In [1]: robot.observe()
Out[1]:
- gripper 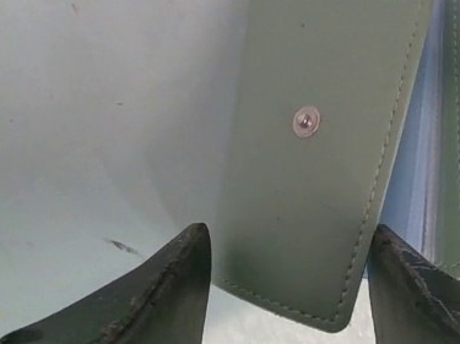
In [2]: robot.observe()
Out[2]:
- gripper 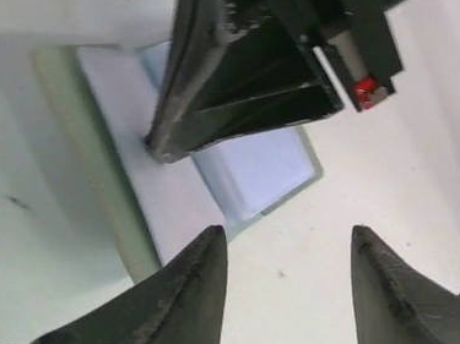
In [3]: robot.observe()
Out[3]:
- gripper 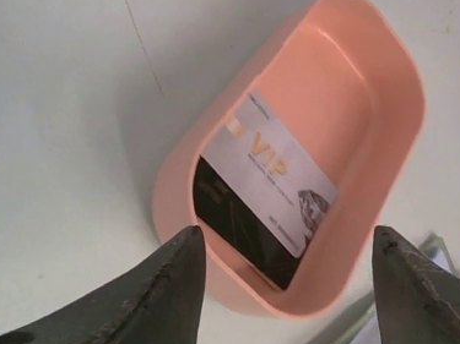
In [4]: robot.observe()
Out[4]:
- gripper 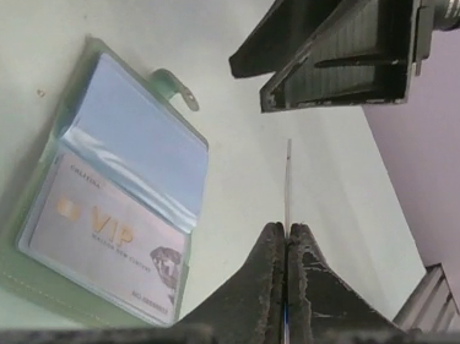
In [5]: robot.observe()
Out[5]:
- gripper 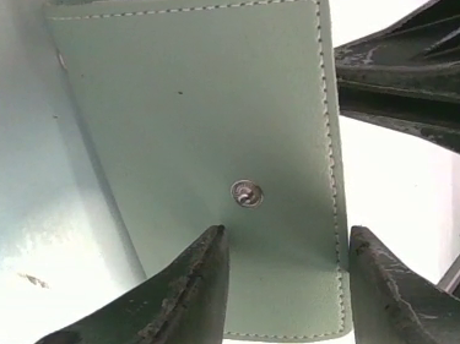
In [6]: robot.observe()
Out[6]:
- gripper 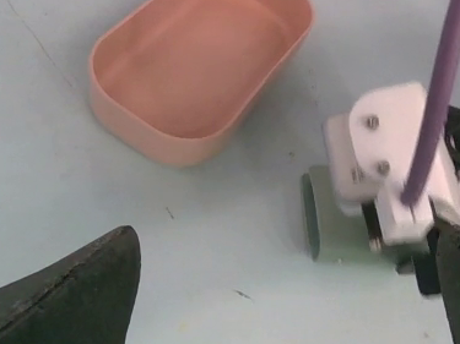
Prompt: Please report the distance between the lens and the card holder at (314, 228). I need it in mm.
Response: 366 mm

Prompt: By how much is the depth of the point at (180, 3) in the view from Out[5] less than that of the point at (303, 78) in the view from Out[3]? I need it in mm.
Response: 193 mm

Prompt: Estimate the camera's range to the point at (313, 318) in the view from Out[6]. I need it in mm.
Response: 339 mm

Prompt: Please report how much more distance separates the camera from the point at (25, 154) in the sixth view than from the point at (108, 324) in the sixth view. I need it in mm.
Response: 217 mm

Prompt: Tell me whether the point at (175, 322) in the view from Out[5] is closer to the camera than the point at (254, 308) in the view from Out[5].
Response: Yes

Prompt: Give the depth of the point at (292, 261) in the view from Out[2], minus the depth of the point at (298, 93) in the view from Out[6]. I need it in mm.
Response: -140 mm

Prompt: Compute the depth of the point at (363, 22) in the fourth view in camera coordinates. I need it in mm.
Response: 271 mm

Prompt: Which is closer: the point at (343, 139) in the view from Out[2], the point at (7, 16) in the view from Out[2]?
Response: The point at (7, 16) in the view from Out[2]

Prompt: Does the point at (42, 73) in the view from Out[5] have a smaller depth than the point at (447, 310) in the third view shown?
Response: No

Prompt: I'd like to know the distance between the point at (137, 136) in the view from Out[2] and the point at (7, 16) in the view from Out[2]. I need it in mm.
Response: 71 mm

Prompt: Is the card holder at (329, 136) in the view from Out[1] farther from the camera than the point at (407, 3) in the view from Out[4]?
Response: No

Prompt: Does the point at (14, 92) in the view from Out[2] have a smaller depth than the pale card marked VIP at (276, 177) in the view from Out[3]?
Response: Yes

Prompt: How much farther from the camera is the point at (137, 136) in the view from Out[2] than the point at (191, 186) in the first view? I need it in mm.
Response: 46 mm

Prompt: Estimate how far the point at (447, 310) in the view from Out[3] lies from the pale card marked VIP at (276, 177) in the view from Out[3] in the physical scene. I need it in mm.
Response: 208 mm

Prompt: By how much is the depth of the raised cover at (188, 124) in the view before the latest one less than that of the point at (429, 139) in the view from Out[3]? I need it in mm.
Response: 248 mm

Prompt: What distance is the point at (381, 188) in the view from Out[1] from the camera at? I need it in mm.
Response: 128 mm

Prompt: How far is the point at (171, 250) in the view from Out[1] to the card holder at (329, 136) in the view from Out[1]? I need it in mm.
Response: 51 mm

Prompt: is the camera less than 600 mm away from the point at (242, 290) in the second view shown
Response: Yes

